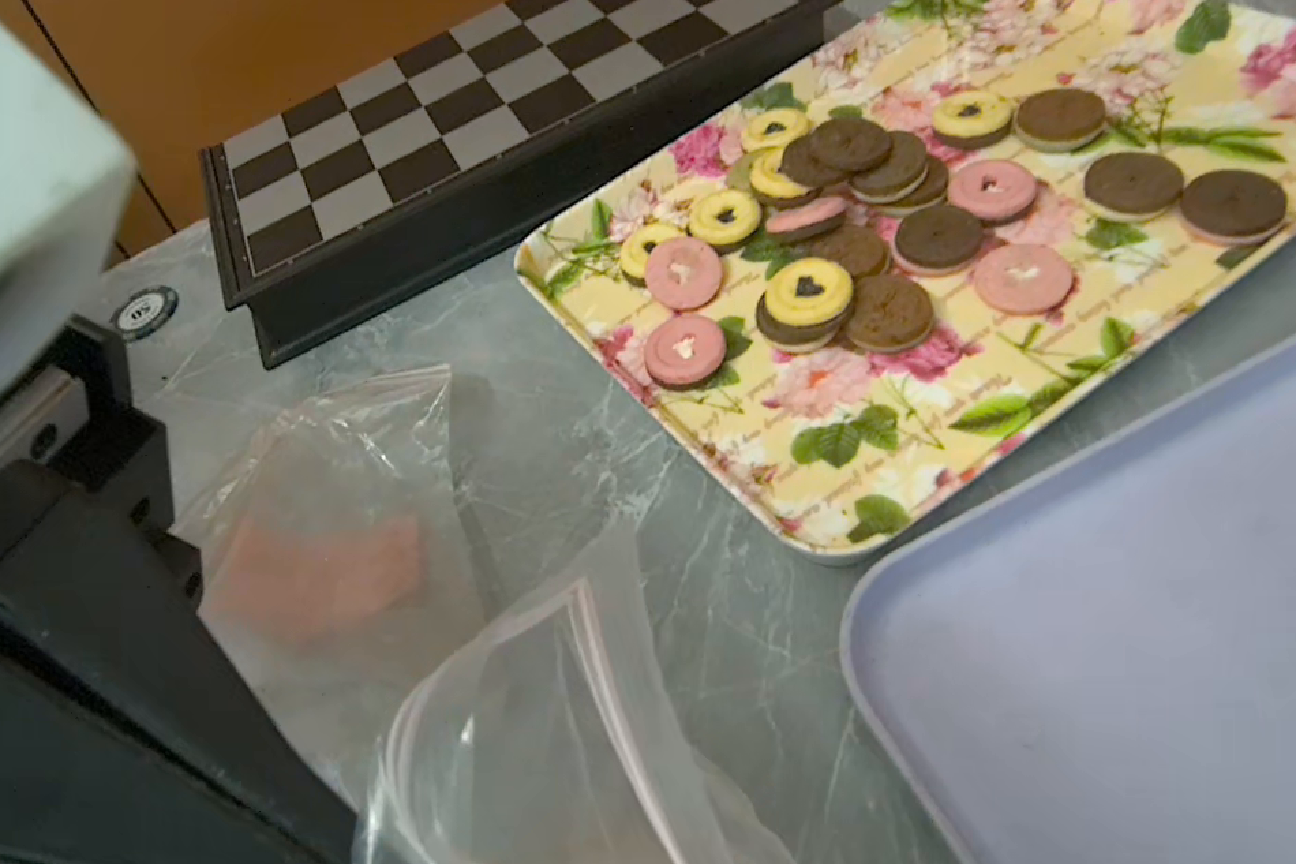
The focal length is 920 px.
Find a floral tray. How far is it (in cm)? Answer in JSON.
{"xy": [845, 438], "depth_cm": 31.2}
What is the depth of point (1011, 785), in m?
0.232
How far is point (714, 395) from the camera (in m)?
0.341
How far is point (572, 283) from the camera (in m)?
0.407
